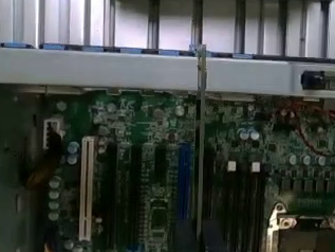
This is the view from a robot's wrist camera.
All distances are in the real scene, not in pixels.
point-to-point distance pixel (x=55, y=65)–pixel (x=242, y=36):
22.4 cm
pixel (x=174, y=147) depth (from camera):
36.4 cm
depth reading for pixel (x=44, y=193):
35.6 cm
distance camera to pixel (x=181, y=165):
35.7 cm
